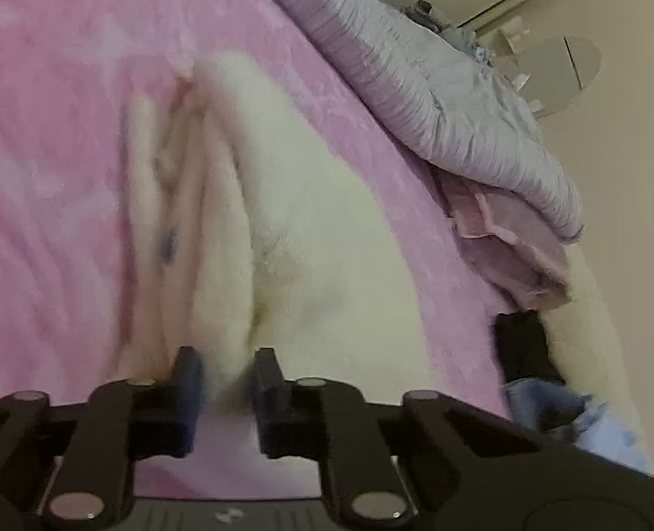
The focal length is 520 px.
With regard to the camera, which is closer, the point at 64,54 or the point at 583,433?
the point at 64,54

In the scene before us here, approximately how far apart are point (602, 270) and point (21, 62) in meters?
1.676

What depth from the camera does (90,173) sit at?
0.717ft

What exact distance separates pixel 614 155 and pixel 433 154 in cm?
107.9

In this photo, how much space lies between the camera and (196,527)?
0.059 meters

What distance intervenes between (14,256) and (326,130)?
1.693 feet

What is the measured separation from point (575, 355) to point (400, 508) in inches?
53.32

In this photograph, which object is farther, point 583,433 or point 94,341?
point 583,433

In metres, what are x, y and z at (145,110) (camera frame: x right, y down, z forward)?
(-0.101, -0.089, 0.276)

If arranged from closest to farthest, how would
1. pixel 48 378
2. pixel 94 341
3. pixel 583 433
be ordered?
pixel 48 378
pixel 94 341
pixel 583 433

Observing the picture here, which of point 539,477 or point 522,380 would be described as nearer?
point 539,477

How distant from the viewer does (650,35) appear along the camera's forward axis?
174.6cm

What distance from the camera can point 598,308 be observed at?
135.0cm

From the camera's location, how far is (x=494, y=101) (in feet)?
4.057

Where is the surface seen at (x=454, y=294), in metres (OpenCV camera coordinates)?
(0.217, 0.050, 0.867)

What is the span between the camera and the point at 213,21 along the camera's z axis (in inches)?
18.76

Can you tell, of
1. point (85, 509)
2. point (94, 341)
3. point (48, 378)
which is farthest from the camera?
point (94, 341)

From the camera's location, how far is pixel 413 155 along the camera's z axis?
3.555 feet

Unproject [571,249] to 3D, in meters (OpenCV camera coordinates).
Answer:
(0.722, -0.039, 1.407)

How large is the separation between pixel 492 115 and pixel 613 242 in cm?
72.7

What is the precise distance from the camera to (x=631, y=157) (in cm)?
161.5

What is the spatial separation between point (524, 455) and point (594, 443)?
0.974 meters

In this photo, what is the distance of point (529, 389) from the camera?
3.048ft
